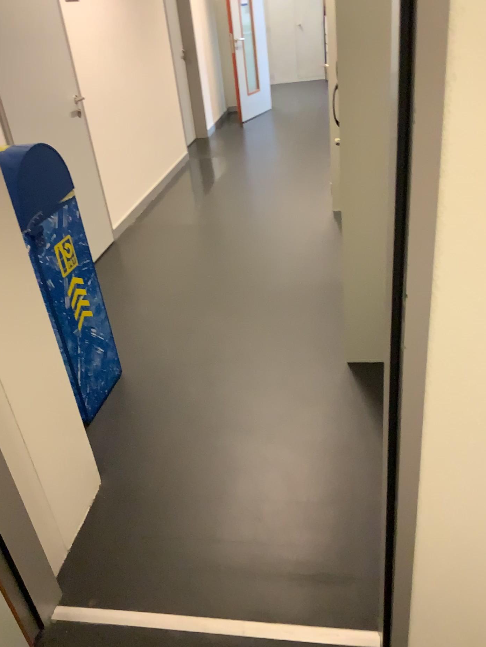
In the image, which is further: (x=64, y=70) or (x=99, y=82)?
(x=99, y=82)

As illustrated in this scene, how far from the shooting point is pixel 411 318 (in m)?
0.83

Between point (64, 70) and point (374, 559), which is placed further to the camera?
point (64, 70)

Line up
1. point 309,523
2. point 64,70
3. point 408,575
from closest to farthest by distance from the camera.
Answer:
point 408,575 < point 309,523 < point 64,70

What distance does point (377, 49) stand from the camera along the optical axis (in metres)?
1.84

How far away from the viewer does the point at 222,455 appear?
206 centimetres

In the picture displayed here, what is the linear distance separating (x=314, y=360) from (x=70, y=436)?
116 cm

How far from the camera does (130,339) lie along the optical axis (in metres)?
2.86

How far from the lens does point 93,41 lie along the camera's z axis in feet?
12.8

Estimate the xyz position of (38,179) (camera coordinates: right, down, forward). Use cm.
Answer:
(-72, -51, 196)

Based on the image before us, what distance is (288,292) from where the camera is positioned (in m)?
3.13

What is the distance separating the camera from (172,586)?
160 cm

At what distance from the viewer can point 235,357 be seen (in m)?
2.61

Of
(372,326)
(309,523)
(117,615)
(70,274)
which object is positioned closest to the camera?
(117,615)

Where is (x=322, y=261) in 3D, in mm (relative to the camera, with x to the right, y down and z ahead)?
(492, -388, 3454)

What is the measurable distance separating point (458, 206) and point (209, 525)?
136 centimetres

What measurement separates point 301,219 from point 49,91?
189 centimetres

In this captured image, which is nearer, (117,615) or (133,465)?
(117,615)

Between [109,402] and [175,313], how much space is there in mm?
774

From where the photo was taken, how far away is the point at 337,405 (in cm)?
224

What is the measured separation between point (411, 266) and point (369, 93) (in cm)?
133

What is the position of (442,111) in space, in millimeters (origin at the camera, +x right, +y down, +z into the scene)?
(250, -266, 693)

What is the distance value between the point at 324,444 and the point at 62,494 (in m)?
0.92
